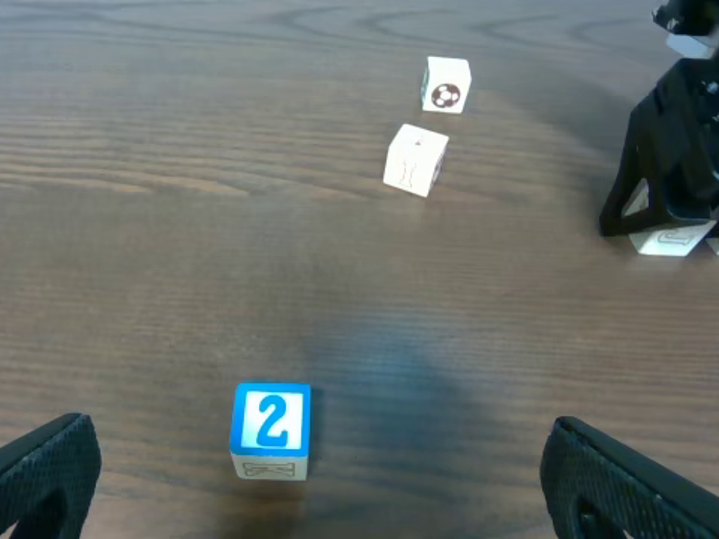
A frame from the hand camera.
1. If the picture were gradually cropped from its left side, which of the cube seen at (444, 92) or the block seen at (271, 403) would survive longer?
the cube
2. A vertical partition drawn in the image halfway between the cube seen at (444, 92) and the block seen at (271, 403) splits the picture in two. Which part holds the block seen at (271, 403): right or left?
left
3. Assuming they are the same real size, which would fill less of this camera's frame, the block seen at (271, 403) or the cube seen at (444, 92)?
the cube
4. A horizontal line sweeps up the photo from the bottom edge. Which of the block seen at (271, 403) or the cube seen at (444, 92) does it touch first?
the block
